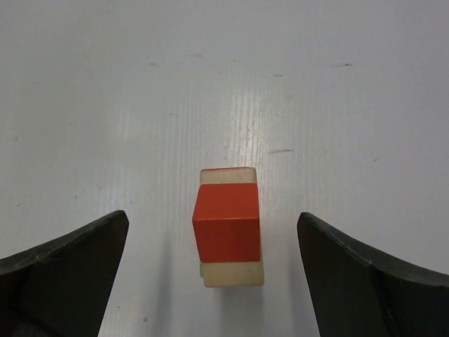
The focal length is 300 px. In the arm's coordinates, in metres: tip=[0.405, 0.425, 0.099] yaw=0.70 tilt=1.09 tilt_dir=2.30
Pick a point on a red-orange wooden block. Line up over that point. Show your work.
Red-orange wooden block: at (226, 212)
Going straight down, the gripper lands at: (210, 218)
Gap right in the picture ~ 0.008 m
Gap up in the picture ~ 0.002 m
Picture right, in the arm's axes = (cos(yaw), sin(yaw)) = (cos(0.70), sin(0.70)) = (0.765, 0.644)
Picture up, in the arm's axes = (-sin(yaw), cos(yaw)) = (-0.644, 0.765)
Move = gap right * picture right + gap up * picture up = 0.008 * (0.765, 0.644) + 0.002 * (-0.644, 0.765) = (0.005, 0.007) m
Target = tip + move = (0.405, 0.425) + (0.005, 0.007) = (0.410, 0.432) m
Distance to move = sqrt(0.005**2 + 0.007**2) = 0.009 m
Lined up before moving (within 0.02 m)? 0.009 < 0.02, so yes
